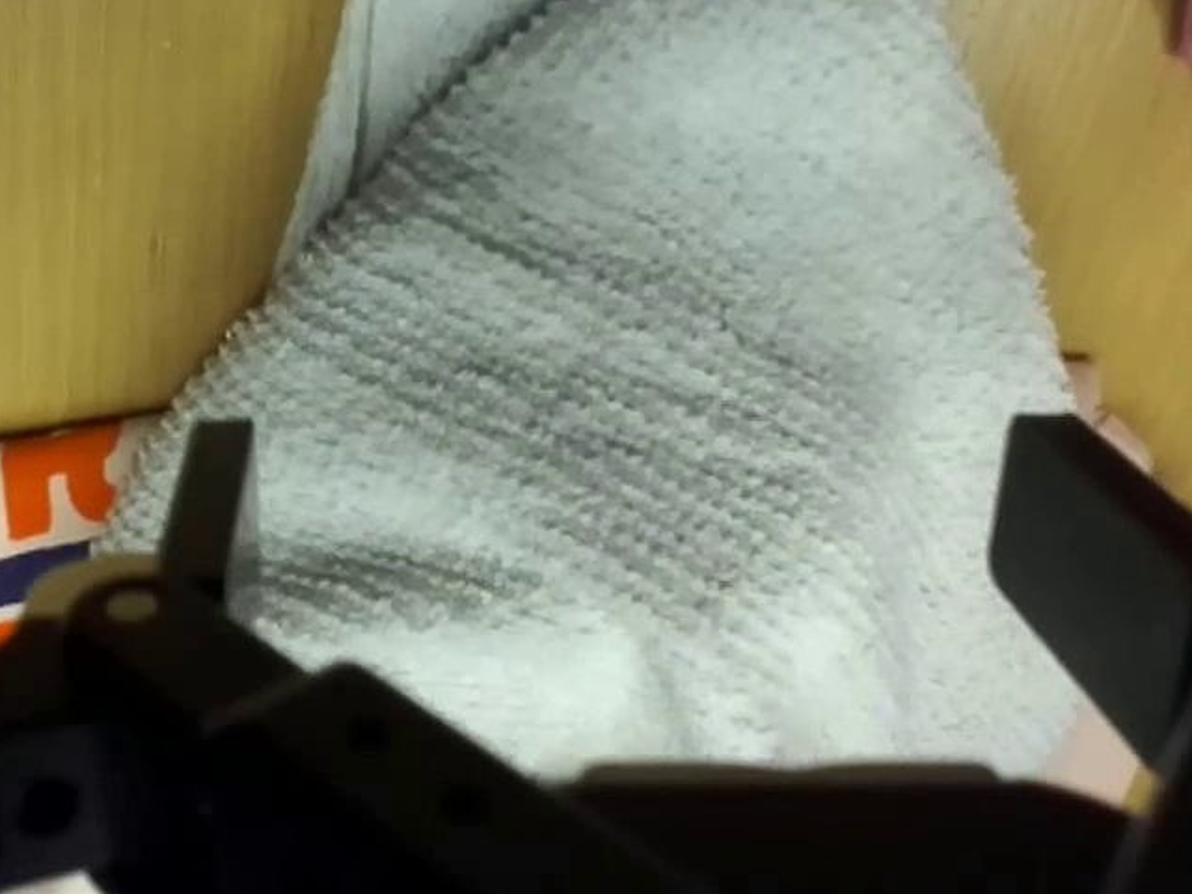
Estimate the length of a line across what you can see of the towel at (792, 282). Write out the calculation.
Actual span: about 15.4 cm
Endpoints: (323, 98), (1072, 393)
Span in pixels = sqrt((1072 - 323)^2 + (393 - 98)^2) = 805 px
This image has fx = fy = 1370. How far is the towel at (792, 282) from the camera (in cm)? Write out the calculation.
Distance from the camera = focal length * actual span / span in pixels = 1370 * 15.4 / 805 = 26.2 cm
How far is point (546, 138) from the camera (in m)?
0.236
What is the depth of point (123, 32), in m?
0.245
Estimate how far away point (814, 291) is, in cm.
24.5
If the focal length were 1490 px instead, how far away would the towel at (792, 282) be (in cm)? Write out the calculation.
Distance from the camera = focal length * actual span / span in pixels = 1490 * 15.4 / 805 = 28.5 cm
